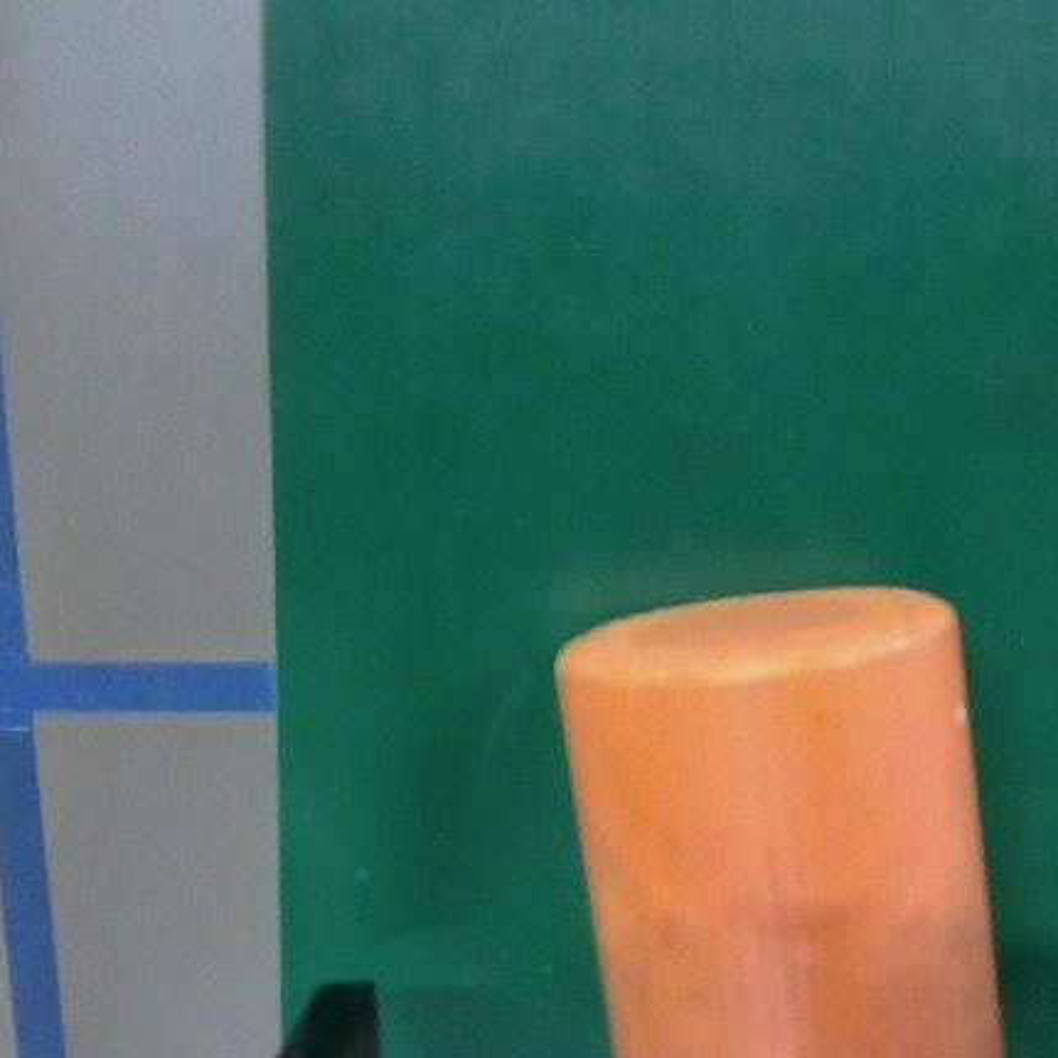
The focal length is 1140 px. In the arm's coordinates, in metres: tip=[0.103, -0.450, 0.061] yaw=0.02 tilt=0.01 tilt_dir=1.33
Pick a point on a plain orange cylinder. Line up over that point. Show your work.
Plain orange cylinder: pixel (791, 859)
Going straight down, the gripper lands at: (718, 1002)
Error right in the picture ≈ 0.006 m
Error up in the picture ≈ 0.031 m
Picture right, in the arm's axes = (cos(yaw), sin(yaw)) = (cos(0.02), sin(0.02)) = (1.000, 0.020)
Picture up, in the arm's axes = (-sin(yaw), cos(yaw)) = (-0.020, 1.000)
Move = error right * picture right + error up * picture up = 0.006 * (1.000, 0.020) + 0.031 * (-0.020, 1.000) = (0.005, 0.031) m
Target = tip + move = (0.103, -0.450) + (0.005, 0.031) = (0.108, -0.419) m
Distance to move = sqrt(0.005^2 + 0.031^2) = 0.031 m
Lined up to begin with (within 0.02 m)? 0.031 >= 0.02, so no
